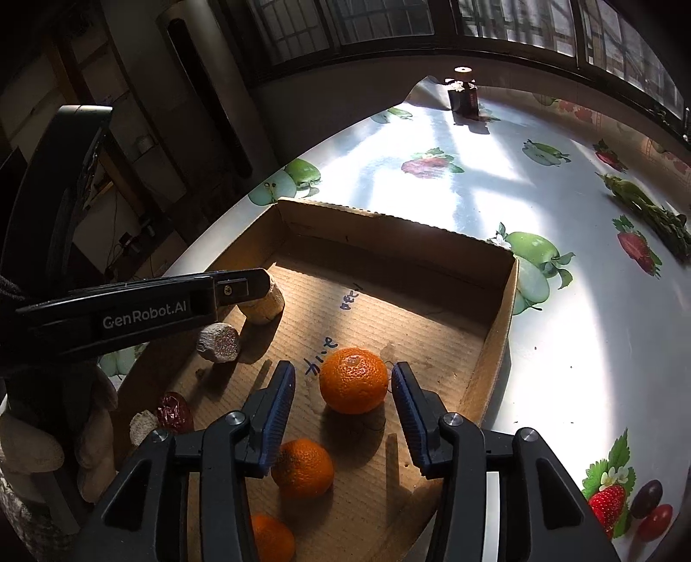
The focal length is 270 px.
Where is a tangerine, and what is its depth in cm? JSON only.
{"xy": [353, 377], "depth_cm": 12.1}
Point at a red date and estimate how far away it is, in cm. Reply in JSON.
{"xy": [173, 414], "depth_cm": 13.8}
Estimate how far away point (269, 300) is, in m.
0.178
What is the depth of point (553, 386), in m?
0.114
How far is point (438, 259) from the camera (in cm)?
16.8
